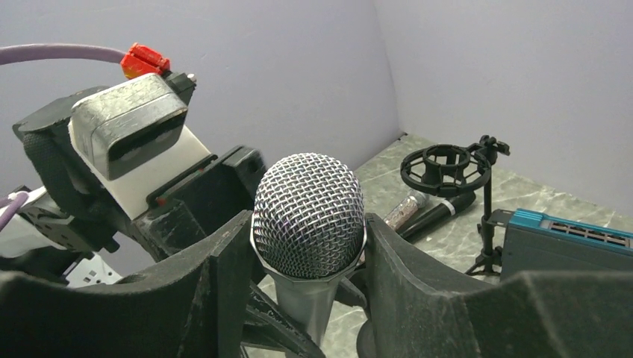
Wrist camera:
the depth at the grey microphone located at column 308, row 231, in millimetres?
110 mm.

